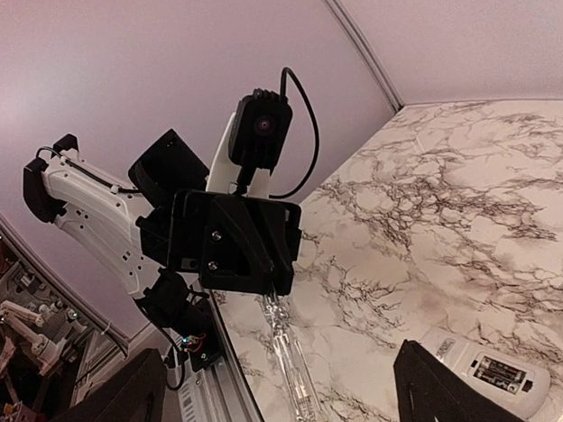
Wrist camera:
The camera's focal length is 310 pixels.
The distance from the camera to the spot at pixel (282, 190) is 0.798 metres.
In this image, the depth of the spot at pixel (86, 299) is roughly 0.660 metres.
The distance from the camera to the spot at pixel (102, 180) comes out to 0.348 metres.
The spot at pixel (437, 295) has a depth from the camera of 0.323 metres.
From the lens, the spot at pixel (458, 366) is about 0.224 metres away.
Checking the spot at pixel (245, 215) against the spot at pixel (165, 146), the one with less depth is the spot at pixel (245, 215).
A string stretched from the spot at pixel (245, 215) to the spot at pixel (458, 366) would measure 0.229 metres.
